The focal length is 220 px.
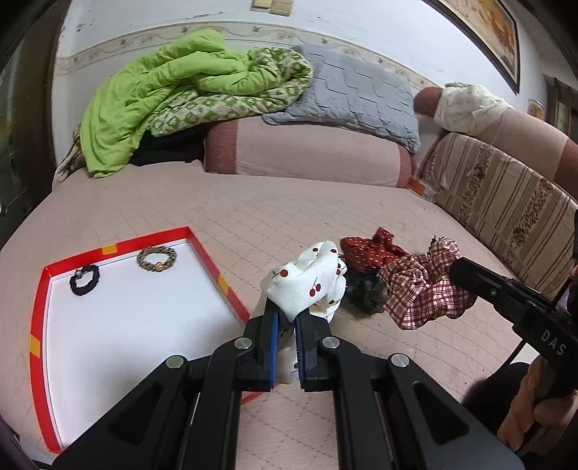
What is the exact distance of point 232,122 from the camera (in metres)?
0.598

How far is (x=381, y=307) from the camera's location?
25.9 centimetres

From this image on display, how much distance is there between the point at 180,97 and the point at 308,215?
56.7 centimetres

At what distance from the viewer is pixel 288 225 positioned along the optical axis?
42.6cm

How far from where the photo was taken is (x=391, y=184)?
2.593 feet

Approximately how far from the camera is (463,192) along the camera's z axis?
61.3cm

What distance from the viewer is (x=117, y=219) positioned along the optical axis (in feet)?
1.125

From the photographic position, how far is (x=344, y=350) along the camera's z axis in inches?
2.88

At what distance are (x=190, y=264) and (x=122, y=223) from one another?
0.197 metres

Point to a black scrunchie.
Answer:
(84,279)

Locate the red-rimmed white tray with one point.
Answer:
(36, 347)

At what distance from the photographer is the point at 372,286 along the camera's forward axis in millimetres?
252

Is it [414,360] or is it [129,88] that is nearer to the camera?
[414,360]

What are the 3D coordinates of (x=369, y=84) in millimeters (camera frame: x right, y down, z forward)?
(321, -614, 663)

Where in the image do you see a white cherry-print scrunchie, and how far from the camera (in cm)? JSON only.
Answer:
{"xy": [307, 282], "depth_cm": 10.0}

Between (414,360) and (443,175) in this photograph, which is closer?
(414,360)

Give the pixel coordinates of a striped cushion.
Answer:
(506,203)

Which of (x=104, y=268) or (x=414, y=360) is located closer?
(x=414, y=360)

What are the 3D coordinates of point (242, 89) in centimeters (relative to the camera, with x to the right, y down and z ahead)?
(-13.5, -46.3, 54.9)

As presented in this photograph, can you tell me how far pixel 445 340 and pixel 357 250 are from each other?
7.71 inches

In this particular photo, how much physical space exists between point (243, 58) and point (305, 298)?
0.855 meters

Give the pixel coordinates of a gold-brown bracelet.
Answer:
[157, 257]

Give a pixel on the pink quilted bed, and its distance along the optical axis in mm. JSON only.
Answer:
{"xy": [217, 206], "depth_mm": 445}
